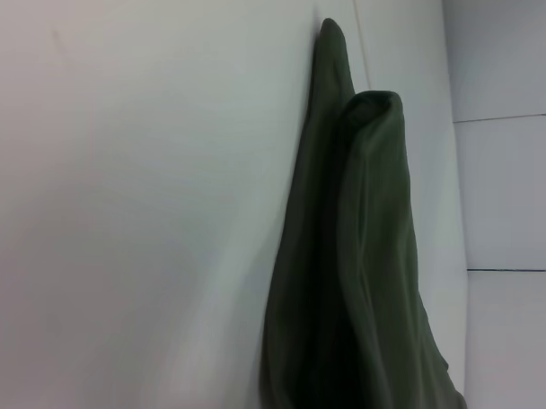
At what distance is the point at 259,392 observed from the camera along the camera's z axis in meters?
0.189

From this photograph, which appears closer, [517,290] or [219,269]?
[219,269]

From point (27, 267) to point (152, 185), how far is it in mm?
42

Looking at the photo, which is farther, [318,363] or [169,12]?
[318,363]

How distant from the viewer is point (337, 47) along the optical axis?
0.886 ft

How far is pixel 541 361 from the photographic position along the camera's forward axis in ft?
3.490

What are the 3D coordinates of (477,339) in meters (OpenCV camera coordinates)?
(0.421, 0.279, 1.140)

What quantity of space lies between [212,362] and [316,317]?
7.0cm

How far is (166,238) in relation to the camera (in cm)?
14.0

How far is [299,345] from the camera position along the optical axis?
0.699 ft

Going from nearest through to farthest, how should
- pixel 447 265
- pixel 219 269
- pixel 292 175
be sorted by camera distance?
pixel 219 269 < pixel 292 175 < pixel 447 265

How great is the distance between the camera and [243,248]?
0.599ft

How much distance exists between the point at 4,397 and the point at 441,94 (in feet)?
2.647

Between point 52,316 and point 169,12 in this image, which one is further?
point 169,12

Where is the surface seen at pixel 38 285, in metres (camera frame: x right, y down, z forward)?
(-0.043, 0.015, 0.101)

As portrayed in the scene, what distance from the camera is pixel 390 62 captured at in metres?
0.446

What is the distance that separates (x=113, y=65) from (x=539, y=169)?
1072mm

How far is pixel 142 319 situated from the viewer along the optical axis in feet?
0.424

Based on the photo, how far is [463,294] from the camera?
1.123 meters

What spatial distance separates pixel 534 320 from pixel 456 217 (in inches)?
12.30

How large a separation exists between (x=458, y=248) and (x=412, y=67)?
22.30 inches

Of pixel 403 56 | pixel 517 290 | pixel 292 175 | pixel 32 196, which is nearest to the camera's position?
pixel 32 196

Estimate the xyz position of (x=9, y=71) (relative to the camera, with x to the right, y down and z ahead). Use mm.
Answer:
(-46, -23, 97)
